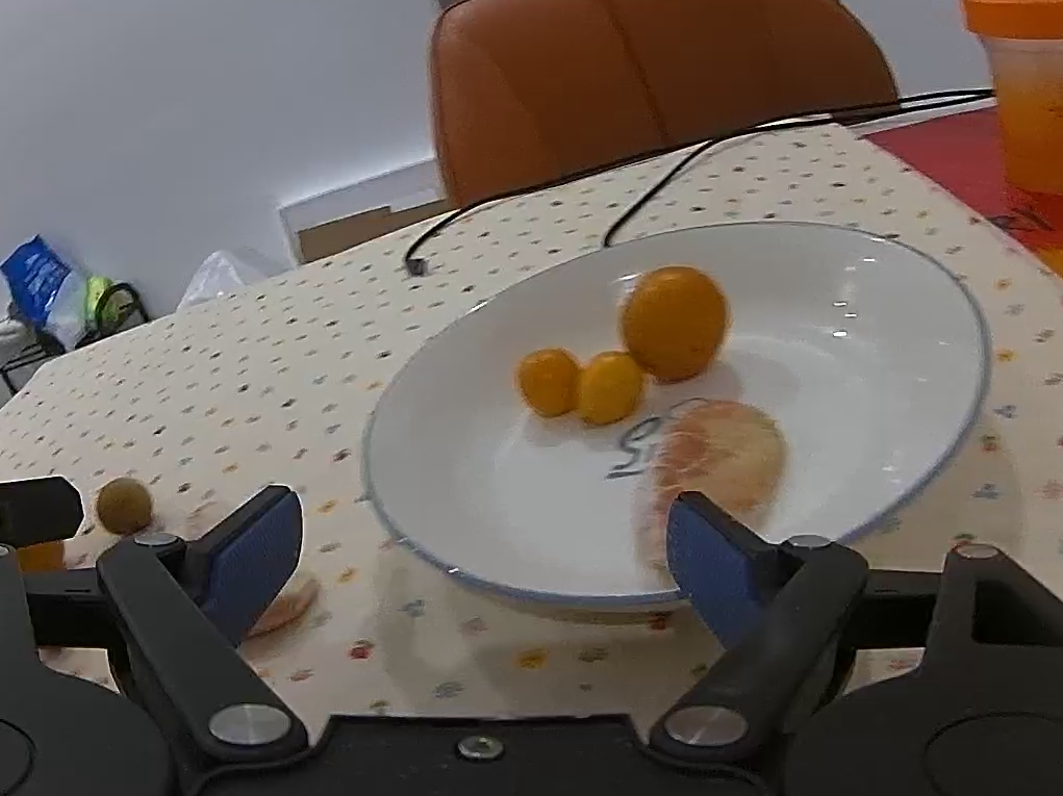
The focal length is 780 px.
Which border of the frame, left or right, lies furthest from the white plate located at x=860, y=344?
left

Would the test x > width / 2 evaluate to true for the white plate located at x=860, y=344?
yes

